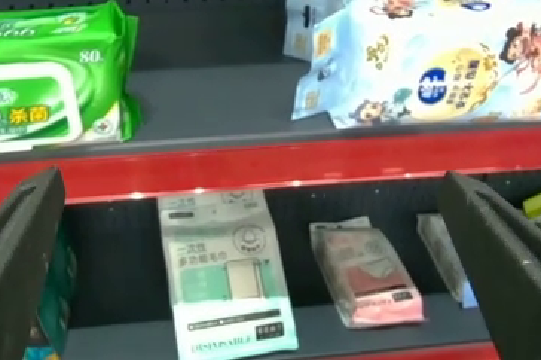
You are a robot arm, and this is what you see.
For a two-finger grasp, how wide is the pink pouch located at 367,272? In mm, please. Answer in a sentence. The pink pouch located at 367,272 is roughly 123 millimetres across.
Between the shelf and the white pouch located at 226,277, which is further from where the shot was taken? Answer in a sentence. In terms of distance to the camera, between the white pouch located at 226,277 and the shelf the larger belongs to the white pouch.
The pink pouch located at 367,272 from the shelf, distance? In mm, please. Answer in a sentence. A straight line from the pink pouch located at 367,272 to the shelf would be 434 millimetres long.
